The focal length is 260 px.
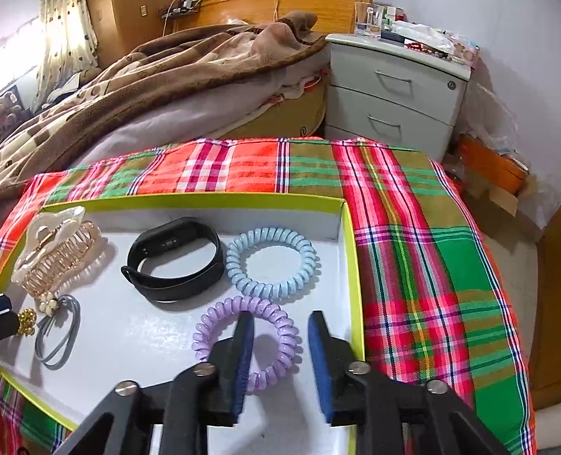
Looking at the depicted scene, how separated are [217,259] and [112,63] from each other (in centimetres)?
228.9

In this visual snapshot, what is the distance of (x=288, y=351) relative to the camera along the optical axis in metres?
0.118

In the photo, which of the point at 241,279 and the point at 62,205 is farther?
the point at 62,205

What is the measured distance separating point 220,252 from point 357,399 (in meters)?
0.113

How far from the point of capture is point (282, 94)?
0.665m

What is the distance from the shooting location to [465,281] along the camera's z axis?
0.142m

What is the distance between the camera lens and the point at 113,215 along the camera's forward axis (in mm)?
176

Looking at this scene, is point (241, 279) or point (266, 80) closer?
point (241, 279)

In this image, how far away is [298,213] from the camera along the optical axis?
6.41 inches

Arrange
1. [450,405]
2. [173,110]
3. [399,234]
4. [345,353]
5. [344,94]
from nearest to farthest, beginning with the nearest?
[450,405], [345,353], [399,234], [173,110], [344,94]

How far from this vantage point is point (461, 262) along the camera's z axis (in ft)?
0.502

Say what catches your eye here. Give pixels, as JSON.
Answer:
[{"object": "purple coil tie", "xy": [286, 342]}]

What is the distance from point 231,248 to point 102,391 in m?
0.123

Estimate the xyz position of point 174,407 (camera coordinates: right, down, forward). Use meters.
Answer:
(-0.030, 0.049, 0.055)

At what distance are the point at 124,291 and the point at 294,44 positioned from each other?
769 millimetres

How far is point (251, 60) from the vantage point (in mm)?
586

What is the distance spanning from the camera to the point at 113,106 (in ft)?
1.382

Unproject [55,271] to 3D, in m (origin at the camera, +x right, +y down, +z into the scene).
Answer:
(-0.171, 0.028, 0.141)
